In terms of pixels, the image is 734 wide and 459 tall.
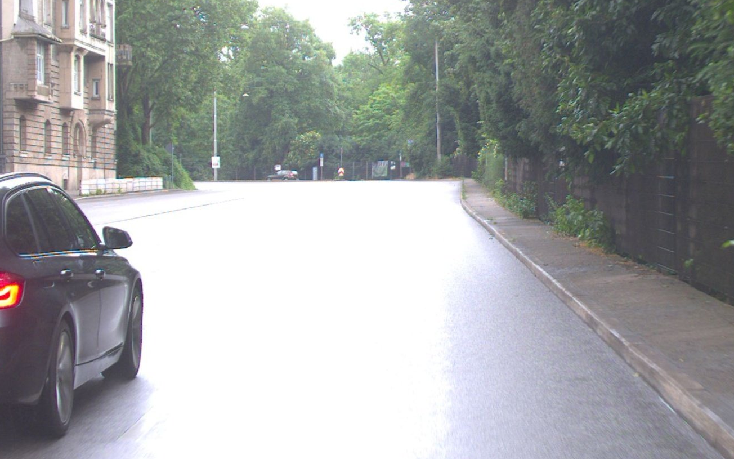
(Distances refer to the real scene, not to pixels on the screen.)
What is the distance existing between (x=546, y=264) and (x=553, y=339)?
996cm

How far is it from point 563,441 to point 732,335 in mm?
4485

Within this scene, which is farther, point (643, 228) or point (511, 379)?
point (643, 228)

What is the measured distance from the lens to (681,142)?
20.6m

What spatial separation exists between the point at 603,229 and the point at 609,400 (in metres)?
16.3

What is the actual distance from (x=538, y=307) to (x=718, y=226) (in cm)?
202

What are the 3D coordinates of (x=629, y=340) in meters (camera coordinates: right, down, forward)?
(2.09, 0.88, 15.35)

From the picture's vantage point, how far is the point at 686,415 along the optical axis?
1170 centimetres

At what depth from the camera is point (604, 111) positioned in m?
21.8

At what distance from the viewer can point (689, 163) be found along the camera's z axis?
21.0 m

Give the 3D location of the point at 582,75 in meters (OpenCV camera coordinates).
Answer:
(2.62, -1.86, 23.35)

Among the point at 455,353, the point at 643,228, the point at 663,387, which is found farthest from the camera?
the point at 643,228

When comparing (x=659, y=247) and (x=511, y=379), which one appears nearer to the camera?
(x=511, y=379)

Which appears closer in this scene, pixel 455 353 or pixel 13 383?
pixel 13 383

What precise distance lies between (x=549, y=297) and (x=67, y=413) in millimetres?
10923

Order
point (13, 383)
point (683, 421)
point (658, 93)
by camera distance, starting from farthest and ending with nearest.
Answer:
point (658, 93)
point (683, 421)
point (13, 383)

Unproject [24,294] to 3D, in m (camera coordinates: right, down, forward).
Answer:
(-1.68, 0.32, 9.54)

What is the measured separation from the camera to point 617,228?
88.5 ft

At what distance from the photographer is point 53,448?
987cm

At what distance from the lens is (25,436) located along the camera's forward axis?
956cm

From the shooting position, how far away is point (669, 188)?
2233 cm

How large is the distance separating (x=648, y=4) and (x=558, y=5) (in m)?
1.09

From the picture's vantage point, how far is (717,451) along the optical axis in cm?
1023
